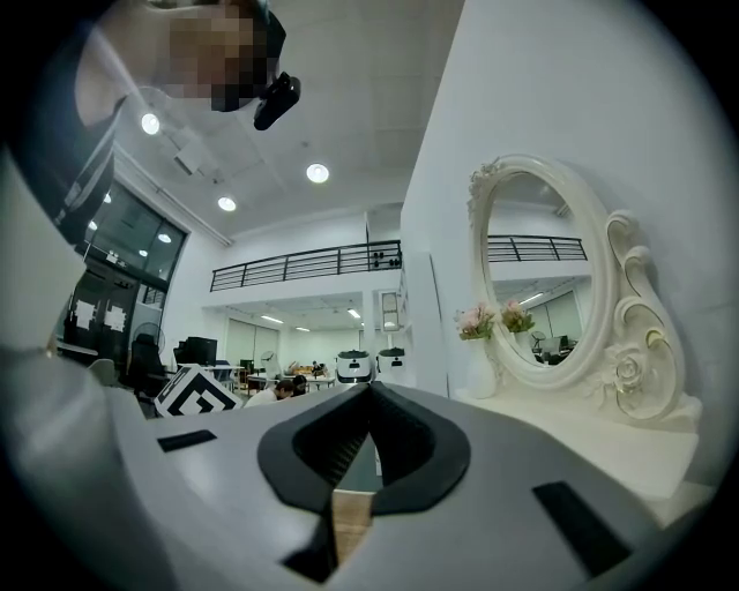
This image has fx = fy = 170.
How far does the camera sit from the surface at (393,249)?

399 centimetres.

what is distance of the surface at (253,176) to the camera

372 centimetres.

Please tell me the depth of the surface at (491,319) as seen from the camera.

52 centimetres.

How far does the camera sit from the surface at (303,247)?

432 centimetres.

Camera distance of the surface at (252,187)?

400 centimetres.

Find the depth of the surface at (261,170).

363 centimetres.

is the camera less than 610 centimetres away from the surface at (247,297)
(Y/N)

Y.

